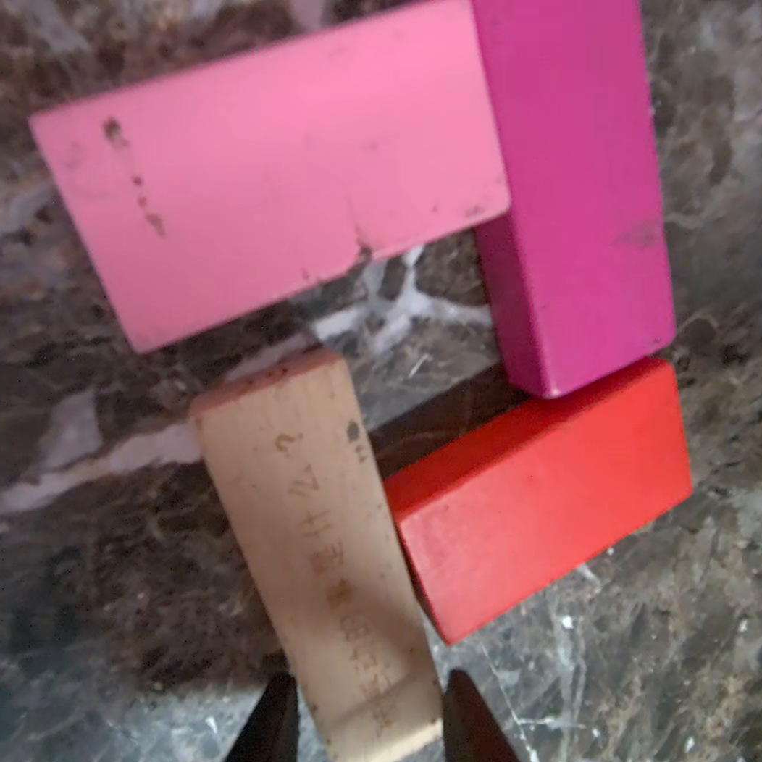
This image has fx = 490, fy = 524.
Under 20 mm from my fingertips to the tan block at column 321, row 555?
no
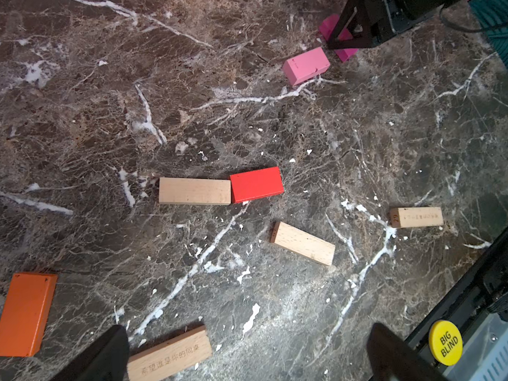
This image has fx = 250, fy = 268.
Under 300 mm from my fingertips to the red rectangular wooden block at column 256, row 184?
yes
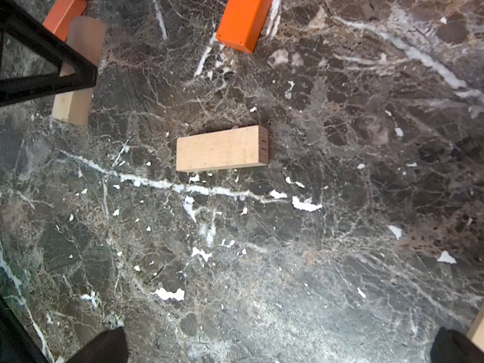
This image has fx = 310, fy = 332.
Under 80 mm from my fingertips to the loose tan block at column 221, row 148?
no
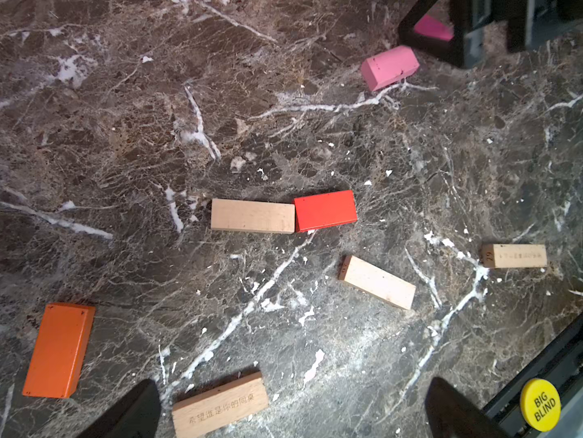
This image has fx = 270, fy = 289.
Under 370 mm from my fingertips to the tan block at column 253, row 215?
yes
